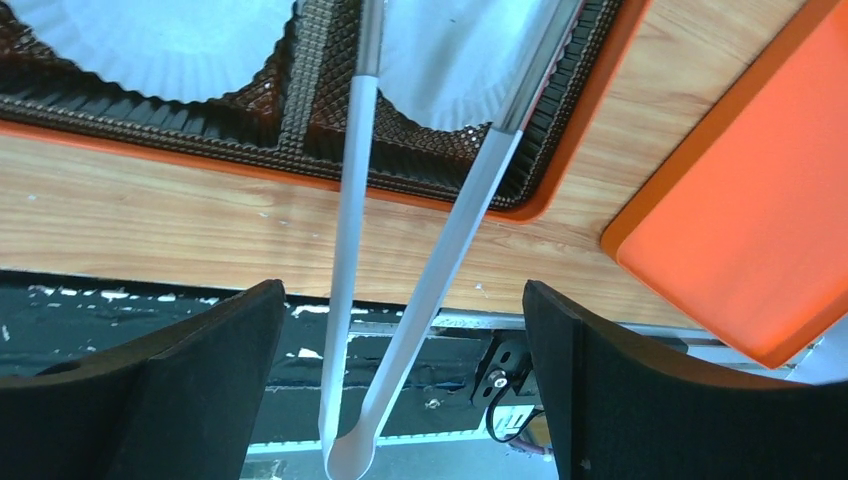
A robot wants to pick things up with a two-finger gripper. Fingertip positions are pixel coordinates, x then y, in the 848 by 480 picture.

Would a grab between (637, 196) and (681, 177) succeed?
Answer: No

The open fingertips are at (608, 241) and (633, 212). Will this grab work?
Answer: No

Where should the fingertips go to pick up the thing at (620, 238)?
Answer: [[608, 201], [652, 225]]

